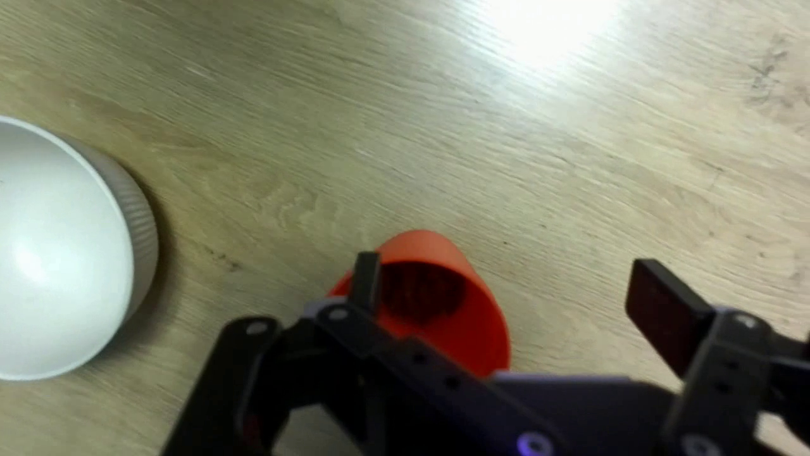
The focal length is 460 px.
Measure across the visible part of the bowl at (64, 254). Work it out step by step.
Actual size ≈ 12.6 cm
Edges: (79, 142), (79, 367)
Apparent size = 367 - 142 = 225 px
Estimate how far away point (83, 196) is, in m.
0.304
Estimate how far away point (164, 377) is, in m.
0.329
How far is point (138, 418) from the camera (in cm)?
33.6
